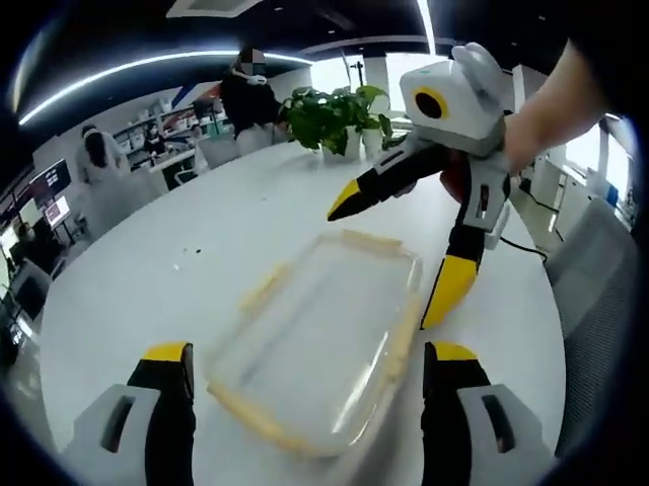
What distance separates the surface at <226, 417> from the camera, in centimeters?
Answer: 13.1
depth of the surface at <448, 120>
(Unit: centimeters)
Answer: 11.8
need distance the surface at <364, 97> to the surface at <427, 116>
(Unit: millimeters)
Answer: 628
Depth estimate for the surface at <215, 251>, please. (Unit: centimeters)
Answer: 34.3
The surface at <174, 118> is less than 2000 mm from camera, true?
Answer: no
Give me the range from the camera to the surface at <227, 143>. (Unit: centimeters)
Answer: 205.7
